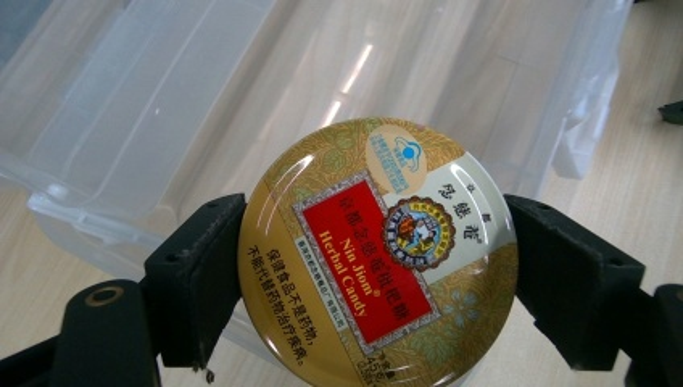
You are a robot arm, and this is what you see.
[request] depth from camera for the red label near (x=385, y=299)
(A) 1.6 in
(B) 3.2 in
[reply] B
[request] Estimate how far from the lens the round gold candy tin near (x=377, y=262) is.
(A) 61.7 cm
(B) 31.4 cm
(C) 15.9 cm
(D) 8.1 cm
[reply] D
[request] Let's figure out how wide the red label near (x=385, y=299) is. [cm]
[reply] 1.3 cm
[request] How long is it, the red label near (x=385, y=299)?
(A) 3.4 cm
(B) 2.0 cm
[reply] A
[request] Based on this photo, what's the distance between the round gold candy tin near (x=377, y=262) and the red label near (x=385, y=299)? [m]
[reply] 0.009 m
